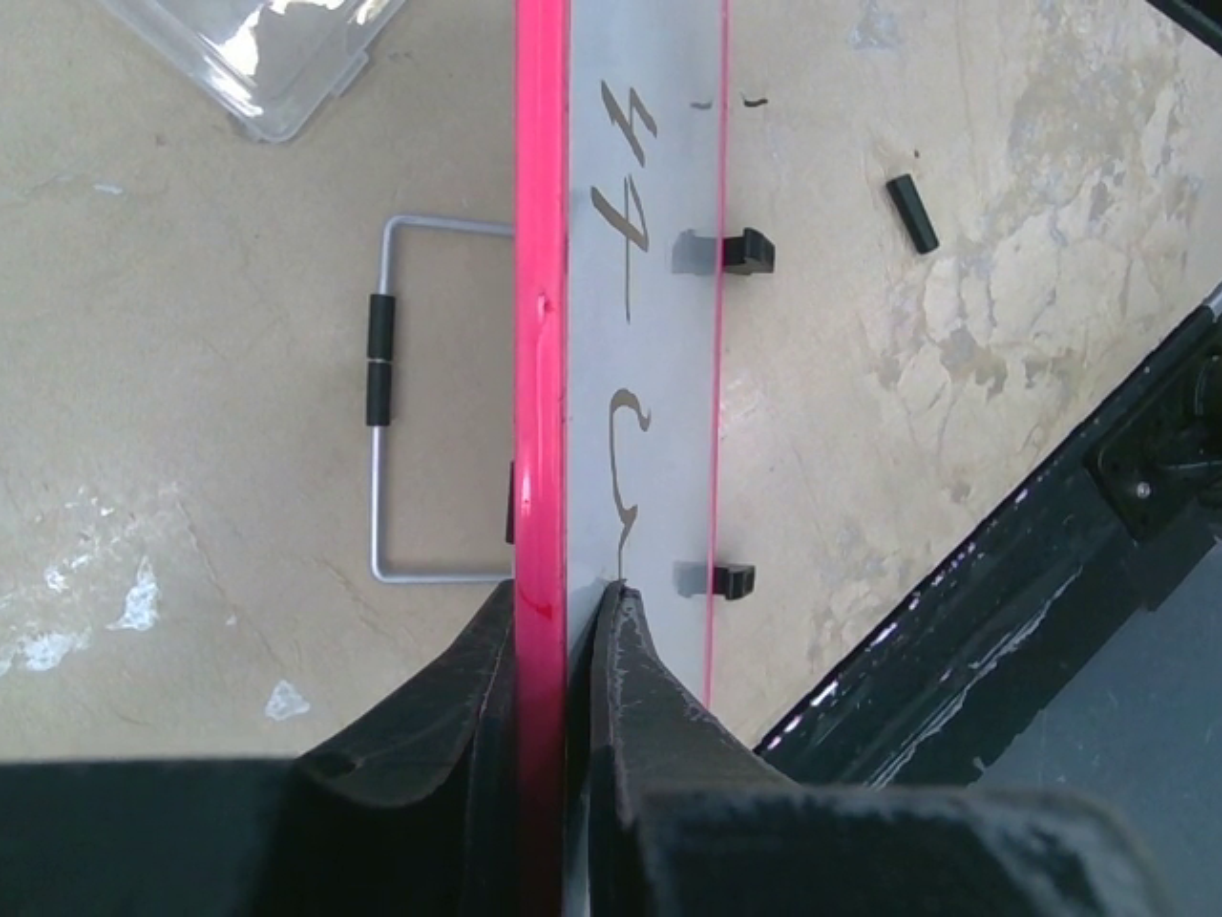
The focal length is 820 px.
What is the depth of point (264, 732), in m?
0.341
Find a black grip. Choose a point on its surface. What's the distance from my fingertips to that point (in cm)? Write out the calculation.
Where the fingertips would meet: pixel (564, 600), depth ≈ 14.8 cm
Black grip: pixel (902, 190), depth ≈ 40.7 cm
Forward = object depth - fingertip depth = 40.7 - 14.8 = 25.9 cm
Right of the fingertips ≈ 15.4 cm
Down from the fingertips ≈ -16.2 cm
Total distance = √(forward² + right² + down²) = √(25.9² + 15.4² + (-16.2)²) = 34.2 cm
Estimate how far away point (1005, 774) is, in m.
0.466
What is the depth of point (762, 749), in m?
0.419
